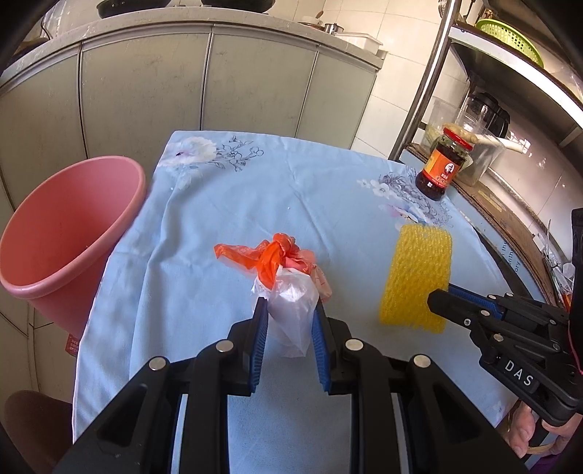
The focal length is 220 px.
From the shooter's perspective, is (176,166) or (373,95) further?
(373,95)

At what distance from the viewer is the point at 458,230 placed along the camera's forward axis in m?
0.311

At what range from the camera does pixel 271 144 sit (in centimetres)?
31.3

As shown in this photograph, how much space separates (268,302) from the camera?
11.3cm

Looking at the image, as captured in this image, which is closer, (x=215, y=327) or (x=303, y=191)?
(x=215, y=327)

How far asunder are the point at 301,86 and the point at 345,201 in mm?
695

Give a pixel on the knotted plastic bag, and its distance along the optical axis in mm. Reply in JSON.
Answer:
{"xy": [287, 291], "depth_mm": 106}

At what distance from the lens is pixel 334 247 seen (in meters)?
0.207

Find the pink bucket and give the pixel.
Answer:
[69,233]

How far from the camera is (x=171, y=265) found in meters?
0.148

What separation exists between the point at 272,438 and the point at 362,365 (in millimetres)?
77

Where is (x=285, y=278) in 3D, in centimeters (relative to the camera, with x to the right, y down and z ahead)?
(-0.2, 1.5, 11.0)

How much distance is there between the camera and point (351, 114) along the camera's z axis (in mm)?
911

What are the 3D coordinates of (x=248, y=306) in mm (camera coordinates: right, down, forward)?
(-28, 40, 147)

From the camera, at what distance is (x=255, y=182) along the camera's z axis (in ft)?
0.814

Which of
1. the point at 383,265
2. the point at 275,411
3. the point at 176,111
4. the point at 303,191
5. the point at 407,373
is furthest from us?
the point at 176,111

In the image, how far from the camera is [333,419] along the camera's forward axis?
0.338 ft

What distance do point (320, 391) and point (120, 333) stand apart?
12.7 centimetres
